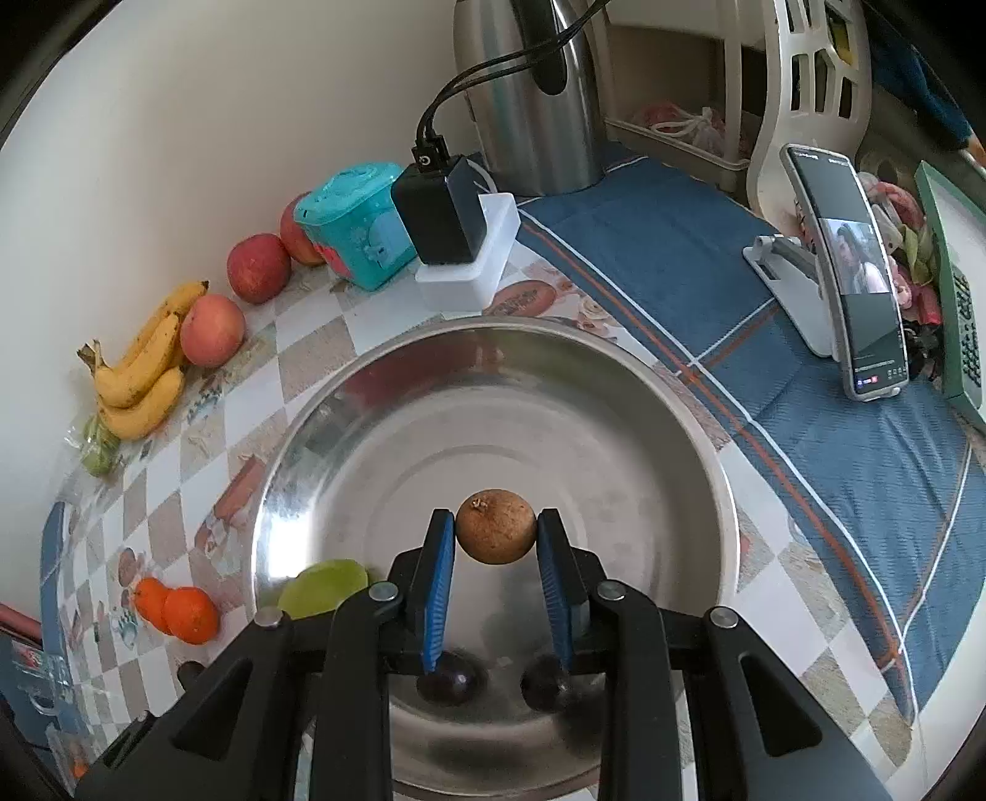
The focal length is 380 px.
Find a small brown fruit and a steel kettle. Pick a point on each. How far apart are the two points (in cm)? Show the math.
Small brown fruit: at (494, 521), depth ≈ 11.5 cm
Steel kettle: at (539, 121), depth ≈ 25.5 cm
Offset in the image plane ≈ 30.3 cm
Depth offset = 25.5 - 11.5 = 14.0 cm
Total distance = √(offset in the image plane² + depth offset²) = √(30.3² + 14.0²) = 33.4 cm
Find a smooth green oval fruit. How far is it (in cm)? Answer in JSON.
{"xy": [323, 585], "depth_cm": 15.0}
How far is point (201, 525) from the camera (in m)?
0.218
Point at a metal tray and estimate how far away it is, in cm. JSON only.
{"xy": [542, 410], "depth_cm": 19.7}
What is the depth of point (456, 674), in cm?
13.3
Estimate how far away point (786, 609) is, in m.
0.121
